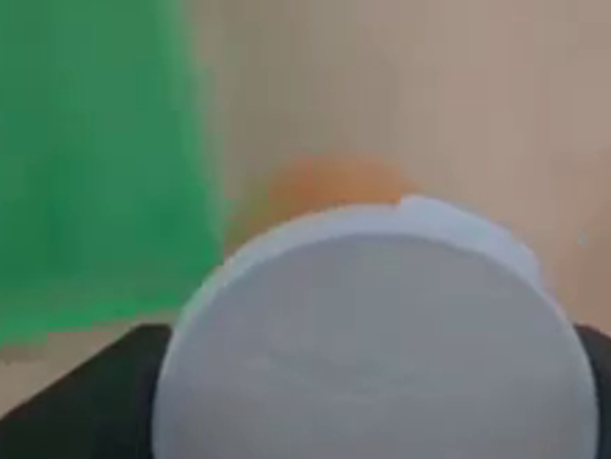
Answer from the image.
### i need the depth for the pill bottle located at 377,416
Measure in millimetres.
That's 90 millimetres.

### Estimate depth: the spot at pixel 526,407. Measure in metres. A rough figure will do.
The spot at pixel 526,407 sits about 0.09 metres away.

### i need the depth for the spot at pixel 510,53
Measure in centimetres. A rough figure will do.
About 30 centimetres.

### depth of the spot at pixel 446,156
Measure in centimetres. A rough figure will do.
Depth: 30 centimetres.

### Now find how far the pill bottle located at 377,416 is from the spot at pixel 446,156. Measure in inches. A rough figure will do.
About 8 inches.

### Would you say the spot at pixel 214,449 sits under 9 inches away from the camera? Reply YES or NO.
YES.

